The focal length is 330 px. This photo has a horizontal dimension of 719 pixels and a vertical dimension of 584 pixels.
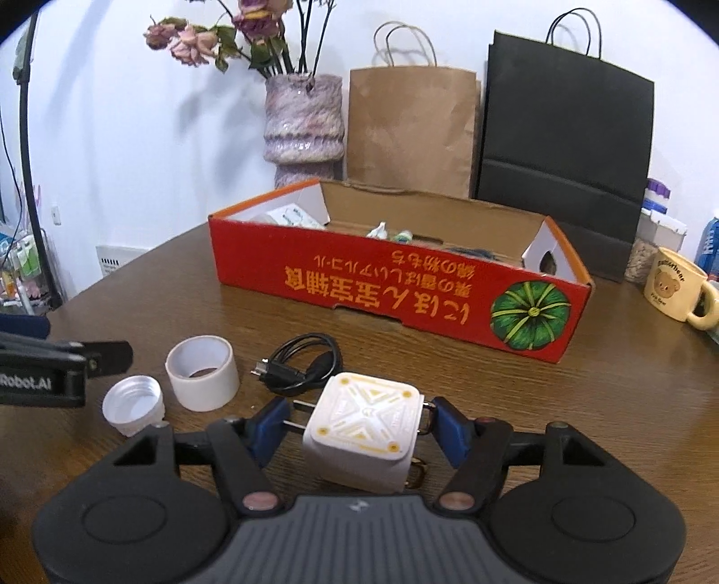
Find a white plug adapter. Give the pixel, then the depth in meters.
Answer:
(366, 427), 0.116 meters

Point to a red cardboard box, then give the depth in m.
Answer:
[396,292], 0.254 m

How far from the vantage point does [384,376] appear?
222 millimetres

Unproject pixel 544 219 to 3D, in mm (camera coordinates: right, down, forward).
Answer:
(239, -136, 372)

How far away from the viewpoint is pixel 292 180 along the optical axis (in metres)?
0.498

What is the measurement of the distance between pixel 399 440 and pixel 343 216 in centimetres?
42.3

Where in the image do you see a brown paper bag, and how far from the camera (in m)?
(411, 130), 0.446 m

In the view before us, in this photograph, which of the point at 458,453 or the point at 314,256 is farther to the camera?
the point at 314,256

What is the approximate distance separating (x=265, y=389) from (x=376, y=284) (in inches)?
4.53

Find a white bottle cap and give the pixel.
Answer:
(133, 404)

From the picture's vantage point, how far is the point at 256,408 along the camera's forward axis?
0.626 feet

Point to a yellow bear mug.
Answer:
[674,288]

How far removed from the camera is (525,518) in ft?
0.155

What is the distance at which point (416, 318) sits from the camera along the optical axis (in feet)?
0.858

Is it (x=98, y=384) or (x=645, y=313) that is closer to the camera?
(x=98, y=384)

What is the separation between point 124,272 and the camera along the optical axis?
0.352 meters

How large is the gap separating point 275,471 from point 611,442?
0.696ft

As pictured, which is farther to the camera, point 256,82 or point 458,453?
point 256,82

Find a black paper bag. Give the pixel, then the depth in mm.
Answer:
(564,135), 339 mm

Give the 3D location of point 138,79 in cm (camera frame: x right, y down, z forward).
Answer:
(-59.3, -65.1, 55.4)

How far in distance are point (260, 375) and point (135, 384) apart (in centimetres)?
8.4

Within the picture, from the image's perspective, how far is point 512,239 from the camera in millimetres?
406

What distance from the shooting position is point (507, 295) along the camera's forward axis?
0.221 metres
